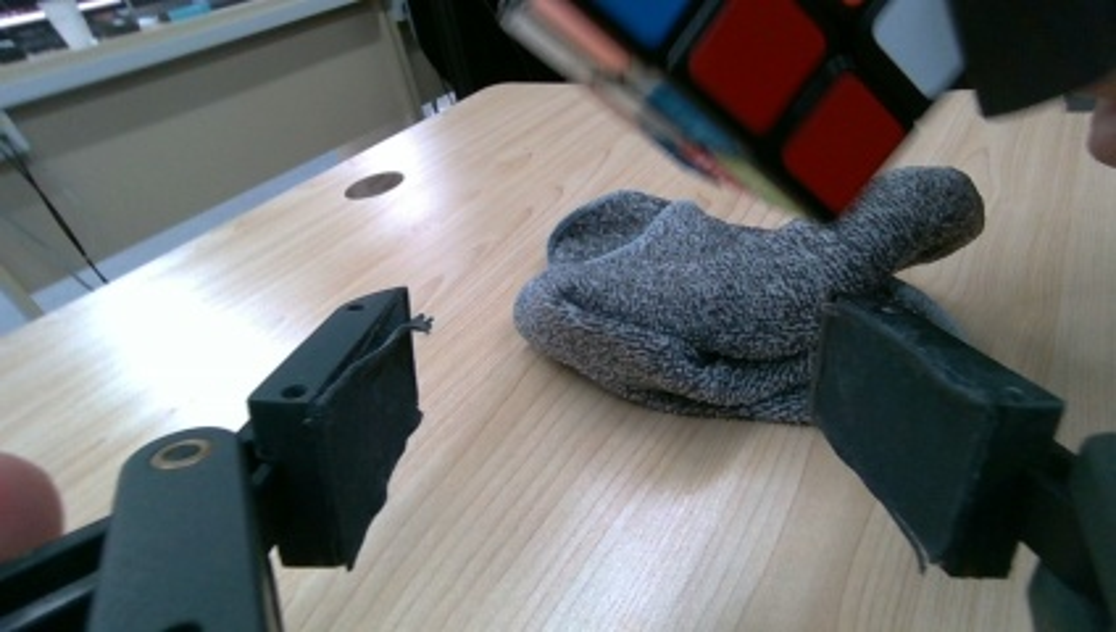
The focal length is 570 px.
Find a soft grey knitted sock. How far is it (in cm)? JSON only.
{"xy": [735, 298], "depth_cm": 18.5}
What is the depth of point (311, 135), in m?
1.591
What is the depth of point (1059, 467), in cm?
6.7
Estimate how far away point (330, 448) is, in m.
0.072
